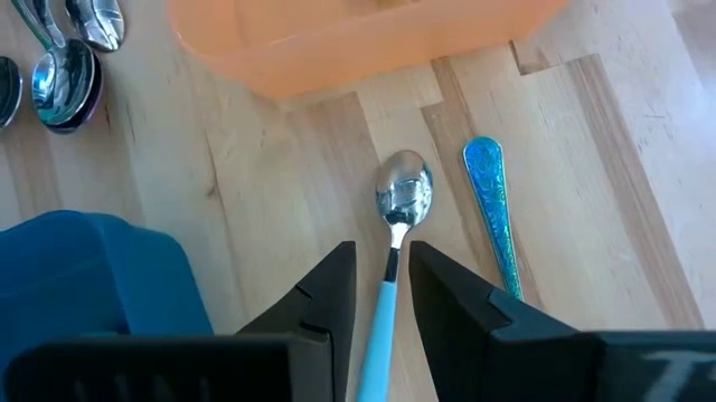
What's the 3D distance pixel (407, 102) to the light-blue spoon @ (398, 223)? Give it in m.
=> Just about 0.067 m.
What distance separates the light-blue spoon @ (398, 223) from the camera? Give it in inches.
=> Roughly 7.4 in from the viewpoint.
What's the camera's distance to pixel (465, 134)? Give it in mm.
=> The depth is 196 mm.
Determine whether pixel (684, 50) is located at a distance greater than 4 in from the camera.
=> yes
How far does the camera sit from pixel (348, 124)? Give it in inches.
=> Pixel (348, 124) sits about 7.9 in away.
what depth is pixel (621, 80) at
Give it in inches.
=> Estimated at 7.6 in.
